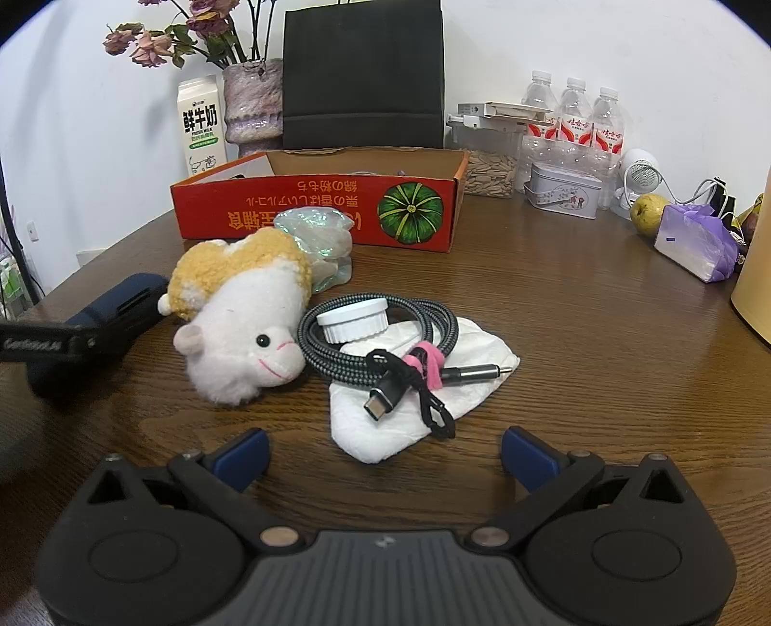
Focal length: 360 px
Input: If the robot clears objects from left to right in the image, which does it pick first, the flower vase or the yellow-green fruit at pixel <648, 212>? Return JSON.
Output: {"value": "the flower vase"}
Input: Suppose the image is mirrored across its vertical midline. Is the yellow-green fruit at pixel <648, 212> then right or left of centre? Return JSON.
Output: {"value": "left"}
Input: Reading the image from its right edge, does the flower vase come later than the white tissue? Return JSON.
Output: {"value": "yes"}
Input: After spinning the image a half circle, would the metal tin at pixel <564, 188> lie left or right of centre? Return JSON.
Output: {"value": "left"}
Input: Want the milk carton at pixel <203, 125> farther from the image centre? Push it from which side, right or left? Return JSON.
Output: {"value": "right"}
